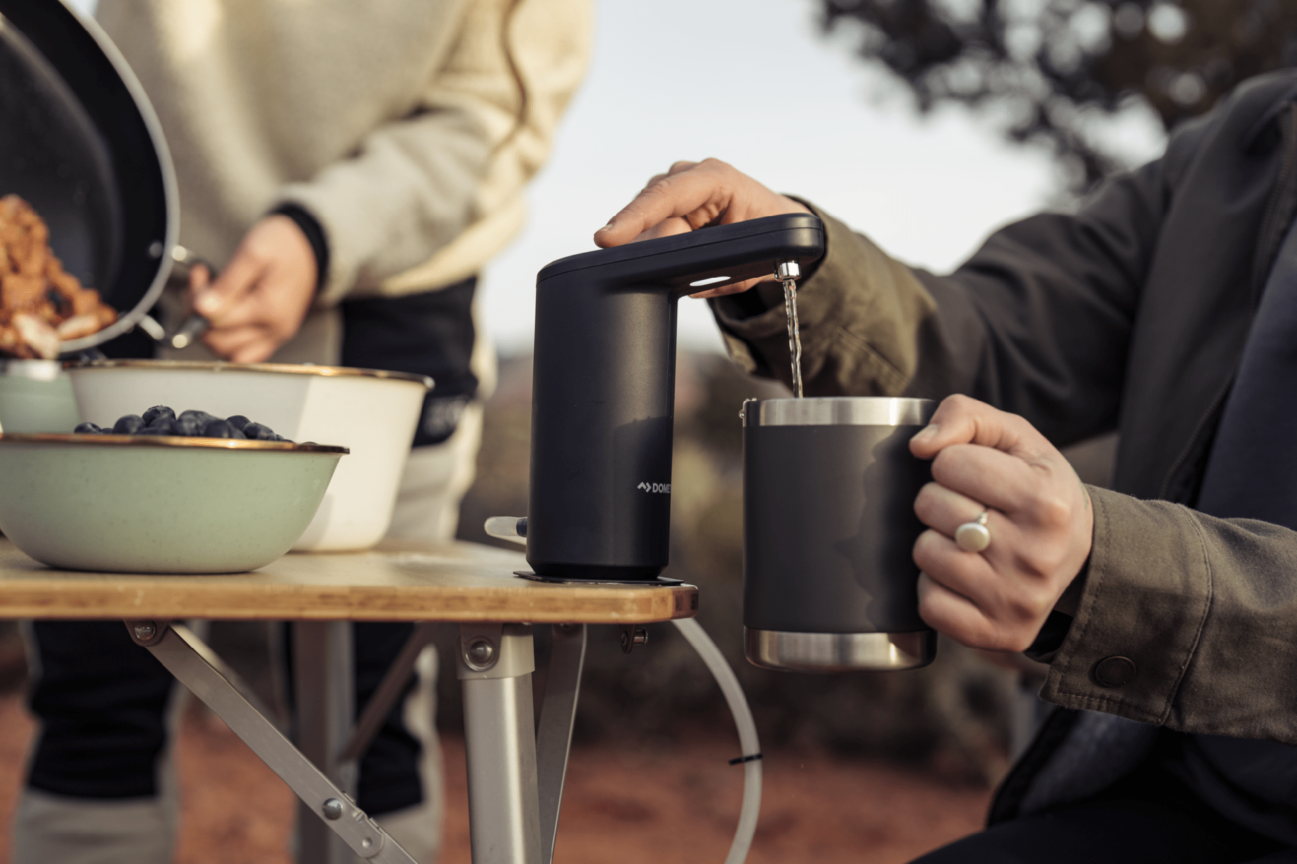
### Of the two, the black insulated mug at (832, 534) and the white enamel bowl at (291, 415), which one is farther back?
white enamel bowl

### Please compare the surface at (1149, 652) and the surface at (926, 371) and say which is nearer to the camera.
surface at (1149, 652)

### i need the depth for the surface at (981, 530)
Report lengths in inches. A rough figure will do. Leave out the unit.
27

### Report the depth value at the surface at (201, 499). Report lengths in inches. A rough figure will do. Leave out the unit.
29

### Could you work out the distance between the black insulated mug at (832, 534) and the white enamel bowl at (291, 415)? Report lengths in inches. A rough figure will do. Leave out the unit.
13

